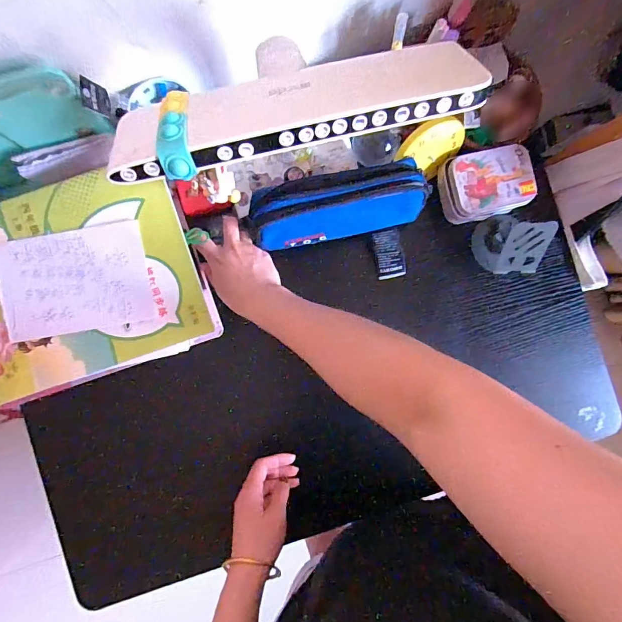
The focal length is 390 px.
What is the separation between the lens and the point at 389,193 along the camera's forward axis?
495 mm

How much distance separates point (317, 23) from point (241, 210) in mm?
229

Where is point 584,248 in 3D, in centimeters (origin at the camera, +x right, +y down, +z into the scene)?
(39.0, -8.9, 54.9)

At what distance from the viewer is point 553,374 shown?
0.572 meters

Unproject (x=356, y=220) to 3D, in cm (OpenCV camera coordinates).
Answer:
(6.1, -12.1, 51.2)

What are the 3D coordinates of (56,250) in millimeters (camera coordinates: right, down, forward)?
(-276, -65, 418)

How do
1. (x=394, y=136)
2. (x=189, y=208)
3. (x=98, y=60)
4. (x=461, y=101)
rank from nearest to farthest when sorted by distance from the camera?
1. (x=461, y=101)
2. (x=98, y=60)
3. (x=394, y=136)
4. (x=189, y=208)

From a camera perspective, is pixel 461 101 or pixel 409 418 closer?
pixel 461 101

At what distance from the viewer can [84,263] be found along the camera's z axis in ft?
1.380

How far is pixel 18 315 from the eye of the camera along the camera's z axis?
421mm

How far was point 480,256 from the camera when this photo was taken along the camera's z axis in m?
0.548

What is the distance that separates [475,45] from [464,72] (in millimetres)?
324

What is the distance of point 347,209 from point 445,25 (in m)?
0.219

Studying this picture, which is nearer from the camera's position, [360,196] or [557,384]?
[360,196]

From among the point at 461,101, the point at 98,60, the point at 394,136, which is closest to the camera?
the point at 461,101

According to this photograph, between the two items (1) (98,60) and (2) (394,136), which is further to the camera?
(2) (394,136)

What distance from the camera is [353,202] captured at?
50.7 centimetres

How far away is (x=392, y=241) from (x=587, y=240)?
278 mm

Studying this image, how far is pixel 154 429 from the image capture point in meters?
0.509

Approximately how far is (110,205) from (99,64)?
0.139 m

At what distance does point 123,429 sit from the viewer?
488 mm

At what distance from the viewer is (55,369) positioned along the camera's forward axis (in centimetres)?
43.2

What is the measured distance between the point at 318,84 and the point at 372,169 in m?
0.242
